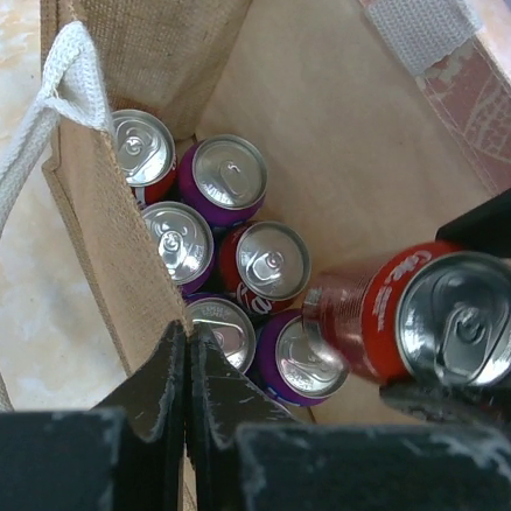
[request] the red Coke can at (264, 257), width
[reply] About 60 millimetres.
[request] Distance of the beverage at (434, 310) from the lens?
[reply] Its depth is about 156 millimetres.
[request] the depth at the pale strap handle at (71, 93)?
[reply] It's roughly 133 millimetres from the lens.
